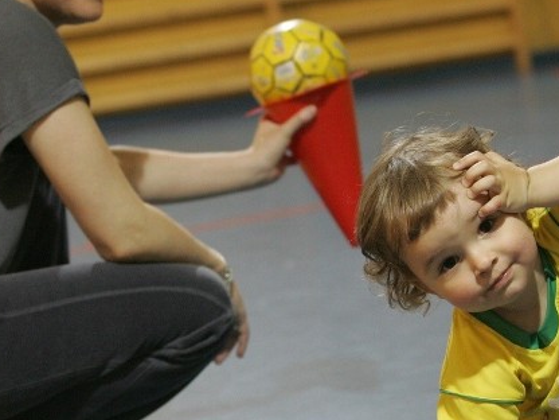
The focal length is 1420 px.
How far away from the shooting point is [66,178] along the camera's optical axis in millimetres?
2269

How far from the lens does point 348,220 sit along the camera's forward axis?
103 inches

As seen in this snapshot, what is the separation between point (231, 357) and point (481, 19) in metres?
4.58

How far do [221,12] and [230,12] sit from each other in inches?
2.0

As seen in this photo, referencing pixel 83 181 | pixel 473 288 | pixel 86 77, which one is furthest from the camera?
pixel 86 77

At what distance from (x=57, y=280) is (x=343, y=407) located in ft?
2.56

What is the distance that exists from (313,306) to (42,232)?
4.13ft

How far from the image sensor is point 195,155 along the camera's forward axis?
278cm

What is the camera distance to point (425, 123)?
20.6ft

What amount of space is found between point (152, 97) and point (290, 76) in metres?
4.81

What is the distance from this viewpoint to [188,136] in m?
6.86

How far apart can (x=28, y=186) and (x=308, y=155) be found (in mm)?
555

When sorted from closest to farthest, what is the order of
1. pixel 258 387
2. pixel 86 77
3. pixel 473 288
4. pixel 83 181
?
pixel 473 288 < pixel 83 181 < pixel 258 387 < pixel 86 77

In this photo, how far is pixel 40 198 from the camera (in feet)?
8.26

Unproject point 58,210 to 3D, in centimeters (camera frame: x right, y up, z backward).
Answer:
(-41, 0, -261)

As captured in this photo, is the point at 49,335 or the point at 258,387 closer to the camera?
the point at 49,335

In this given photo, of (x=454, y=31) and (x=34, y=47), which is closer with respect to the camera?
(x=34, y=47)

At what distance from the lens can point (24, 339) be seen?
7.59 feet

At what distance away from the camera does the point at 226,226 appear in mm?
4805

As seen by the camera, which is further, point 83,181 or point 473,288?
point 83,181

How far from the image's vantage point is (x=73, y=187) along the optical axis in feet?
7.46

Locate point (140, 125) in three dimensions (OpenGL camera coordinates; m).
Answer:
(-0.72, 0.44, -7.38)

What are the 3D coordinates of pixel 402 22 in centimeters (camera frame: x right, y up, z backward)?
(64, 98, -749)
